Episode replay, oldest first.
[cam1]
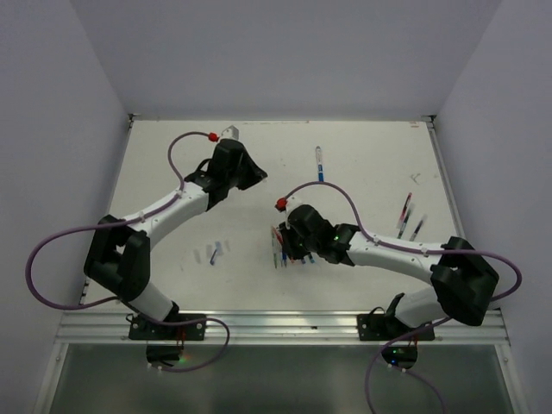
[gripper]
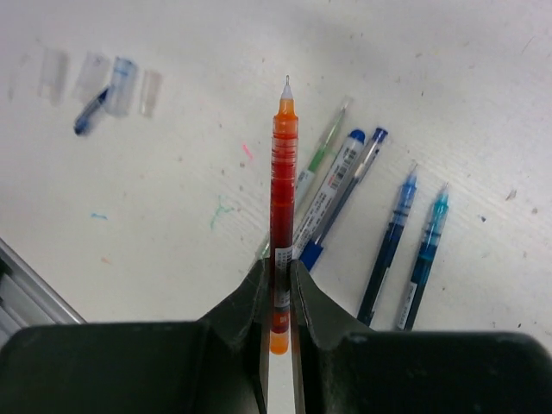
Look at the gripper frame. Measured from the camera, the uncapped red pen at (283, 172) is 12.7 centimeters away.
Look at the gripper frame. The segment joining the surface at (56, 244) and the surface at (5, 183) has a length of 7.8 centimeters.
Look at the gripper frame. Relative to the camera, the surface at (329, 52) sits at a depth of 22.1 centimeters.
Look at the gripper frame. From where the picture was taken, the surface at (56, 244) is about 28.9 centimeters away.
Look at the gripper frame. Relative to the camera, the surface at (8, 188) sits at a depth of 30.1 centimeters.
